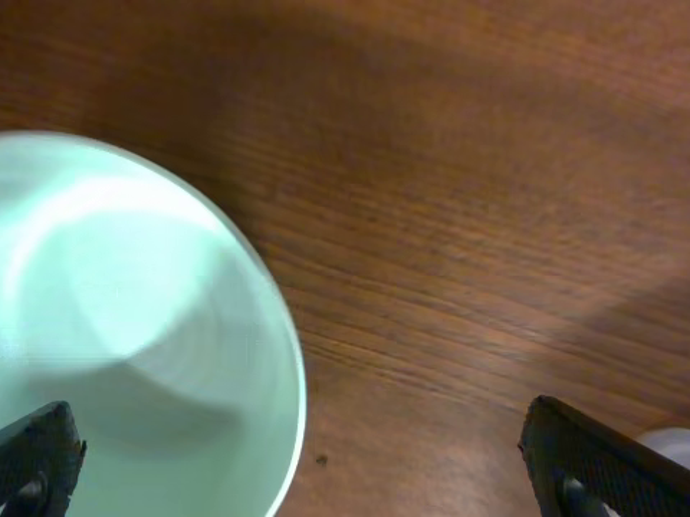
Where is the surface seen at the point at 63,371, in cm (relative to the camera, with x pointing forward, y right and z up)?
(15.8, -10.0, -4.0)

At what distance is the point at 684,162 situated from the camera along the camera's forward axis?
6.02 inches

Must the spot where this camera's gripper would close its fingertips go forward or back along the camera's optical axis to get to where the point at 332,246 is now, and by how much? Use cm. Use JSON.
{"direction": "forward", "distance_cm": 6.2}

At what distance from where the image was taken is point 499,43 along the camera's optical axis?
0.485ft

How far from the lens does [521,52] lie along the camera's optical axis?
0.148 metres

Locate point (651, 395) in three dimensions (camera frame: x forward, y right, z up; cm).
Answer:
(16.4, 10.3, -4.6)

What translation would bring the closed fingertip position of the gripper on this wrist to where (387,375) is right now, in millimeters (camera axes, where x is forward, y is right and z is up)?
(69, 23, -7)

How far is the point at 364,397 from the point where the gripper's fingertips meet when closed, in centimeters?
7.4

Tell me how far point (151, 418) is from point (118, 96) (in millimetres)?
113

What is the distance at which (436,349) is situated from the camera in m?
0.162

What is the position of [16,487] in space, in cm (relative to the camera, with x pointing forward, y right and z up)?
(7.1, -5.3, -3.7)

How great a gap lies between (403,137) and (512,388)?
93 mm

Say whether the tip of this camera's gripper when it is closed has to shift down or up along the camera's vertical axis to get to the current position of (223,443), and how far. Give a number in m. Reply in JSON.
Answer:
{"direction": "down", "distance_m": 0.029}

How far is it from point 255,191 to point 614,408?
142 millimetres

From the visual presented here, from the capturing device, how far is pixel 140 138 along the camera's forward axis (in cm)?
15.2

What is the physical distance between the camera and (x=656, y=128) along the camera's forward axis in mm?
151

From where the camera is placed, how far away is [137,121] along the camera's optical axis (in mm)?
151

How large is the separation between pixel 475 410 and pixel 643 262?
7.3 centimetres

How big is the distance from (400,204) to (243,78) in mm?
65

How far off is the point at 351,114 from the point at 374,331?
0.238 feet

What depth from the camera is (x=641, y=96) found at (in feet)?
0.493

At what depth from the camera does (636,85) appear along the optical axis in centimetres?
15.0
